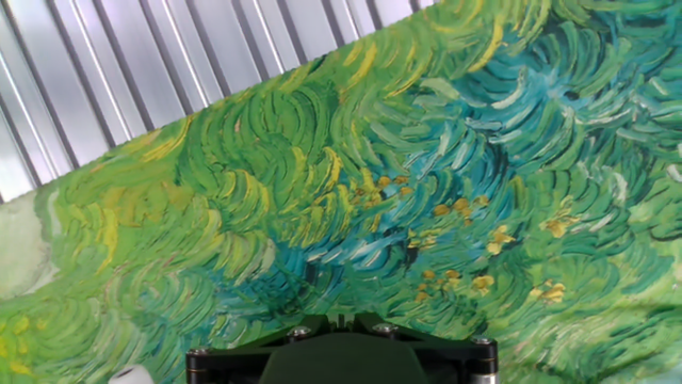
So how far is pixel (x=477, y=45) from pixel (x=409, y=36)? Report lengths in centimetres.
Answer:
About 6.5 centimetres
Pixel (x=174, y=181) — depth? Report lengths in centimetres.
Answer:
About 45.3 centimetres
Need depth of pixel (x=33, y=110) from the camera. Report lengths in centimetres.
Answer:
About 44.2 centimetres
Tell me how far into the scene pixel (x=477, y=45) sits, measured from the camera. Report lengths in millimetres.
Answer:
About 455 millimetres
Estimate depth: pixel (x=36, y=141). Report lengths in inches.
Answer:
About 17.5 inches
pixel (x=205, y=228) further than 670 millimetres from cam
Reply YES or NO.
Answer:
NO
